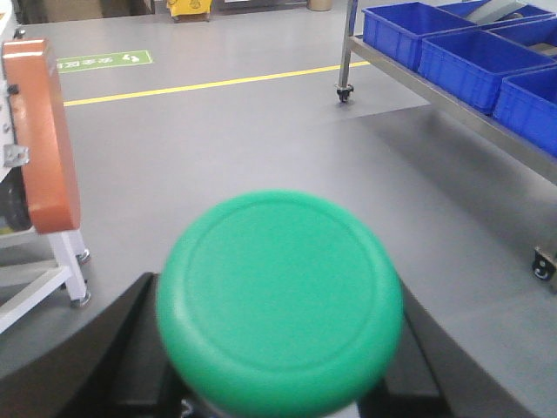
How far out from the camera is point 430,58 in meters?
1.798

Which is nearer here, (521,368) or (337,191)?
(521,368)

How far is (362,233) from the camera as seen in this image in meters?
0.088

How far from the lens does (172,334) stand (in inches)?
2.96

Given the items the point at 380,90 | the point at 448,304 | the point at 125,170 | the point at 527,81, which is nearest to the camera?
the point at 448,304

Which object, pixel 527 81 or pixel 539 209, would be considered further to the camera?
pixel 539 209

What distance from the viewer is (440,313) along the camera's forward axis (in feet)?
4.456

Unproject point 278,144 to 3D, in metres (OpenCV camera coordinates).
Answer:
(0.058, -0.231, 2.162)

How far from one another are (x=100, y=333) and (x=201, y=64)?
10.274 ft

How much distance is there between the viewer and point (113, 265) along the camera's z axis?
4.930 ft

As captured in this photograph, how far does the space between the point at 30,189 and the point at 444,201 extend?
152.2cm

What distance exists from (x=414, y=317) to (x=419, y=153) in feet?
7.048

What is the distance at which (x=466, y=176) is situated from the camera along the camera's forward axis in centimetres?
195.0

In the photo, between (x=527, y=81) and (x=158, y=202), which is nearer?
(x=527, y=81)

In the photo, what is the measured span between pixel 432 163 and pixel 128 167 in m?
1.419

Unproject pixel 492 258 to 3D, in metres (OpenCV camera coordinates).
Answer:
(0.802, 0.240, 1.545)

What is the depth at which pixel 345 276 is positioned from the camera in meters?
0.081

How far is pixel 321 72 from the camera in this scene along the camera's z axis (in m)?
2.933

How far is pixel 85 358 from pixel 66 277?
1317mm

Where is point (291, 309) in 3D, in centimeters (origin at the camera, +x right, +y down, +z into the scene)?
(0.4, 2.1, 7.7)

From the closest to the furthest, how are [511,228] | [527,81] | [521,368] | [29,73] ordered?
[29,73] < [521,368] < [527,81] < [511,228]

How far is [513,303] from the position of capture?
54.57 inches

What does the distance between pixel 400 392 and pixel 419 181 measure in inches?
77.17
